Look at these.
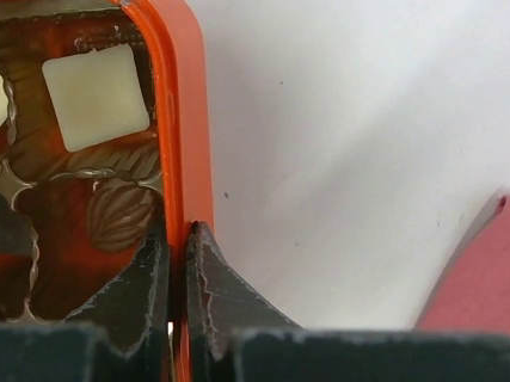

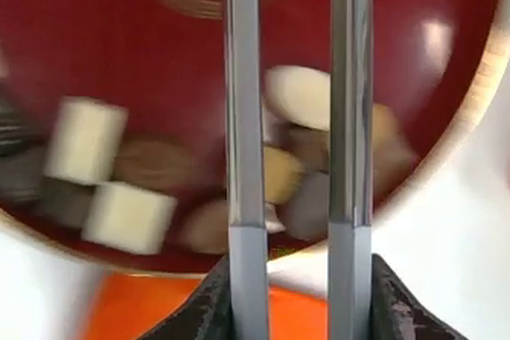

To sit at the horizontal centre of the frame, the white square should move right.
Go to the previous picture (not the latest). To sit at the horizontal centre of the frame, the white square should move right.
